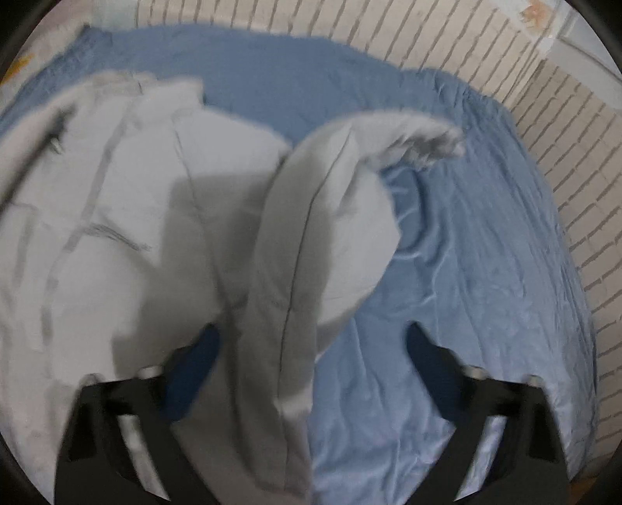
Query: Checking: how far is the blue sheet seen at (x=486, y=253) from my camera right now?
Options: 18.6cm | 29.5cm
Result: 29.5cm
Query: How much distance separates the camera from the point at (x=257, y=86)?
Options: 69.5cm | 16.8cm | 34.2cm | 8.3cm
Result: 34.2cm
Query: Need the farther of the point at (x=320, y=116) and the point at (x=140, y=331) from the camera.
Options: the point at (x=140, y=331) | the point at (x=320, y=116)
Result: the point at (x=320, y=116)
Query: am i right that the point at (x=261, y=58) is further from camera than the point at (x=170, y=209)
Options: Yes | No
Result: Yes
Query: quick q: the point at (x=515, y=224) under 20cm from the cam?
Options: No | Yes
Result: No
Query: How far would I have to move to get from the point at (x=320, y=116) to the blue sheet seen at (x=486, y=253) in a straight line?
Options: 5.1cm | 17.9cm | 33.4cm | 9.6cm
Result: 33.4cm
Query: Taking depth into account, what's the distance between the point at (x=261, y=58) and the point at (x=257, y=86)?
Options: 18.3cm | 10.0cm
Result: 18.3cm
Query: From this vantage point, how far off is the point at (x=307, y=114)?
Options: 70.3cm | 7.3cm | 15.6cm | 33.1cm
Result: 33.1cm
